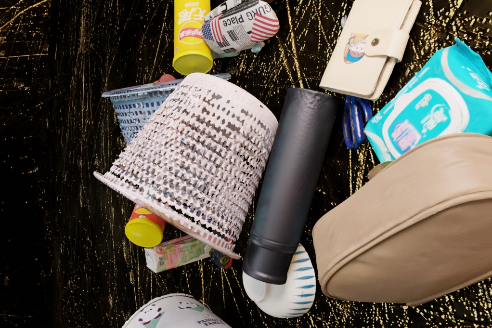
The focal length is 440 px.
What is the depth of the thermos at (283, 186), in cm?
57.6
